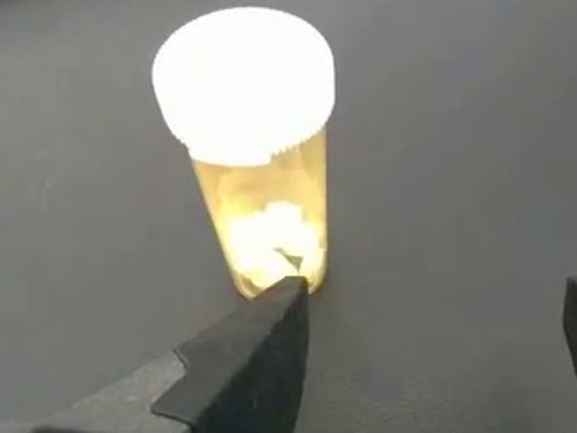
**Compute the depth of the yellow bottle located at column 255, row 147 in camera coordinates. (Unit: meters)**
0.089 meters, roughly.

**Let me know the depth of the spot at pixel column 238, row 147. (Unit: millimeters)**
About 89 millimeters from the camera.

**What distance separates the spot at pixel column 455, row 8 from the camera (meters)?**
I'd estimate 0.192 meters.

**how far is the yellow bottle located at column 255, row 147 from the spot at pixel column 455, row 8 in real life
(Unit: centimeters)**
Best guess: 13.4 centimeters.

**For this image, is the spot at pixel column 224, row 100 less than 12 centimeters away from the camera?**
Yes

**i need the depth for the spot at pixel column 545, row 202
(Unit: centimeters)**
Somewhere near 14.7 centimeters.

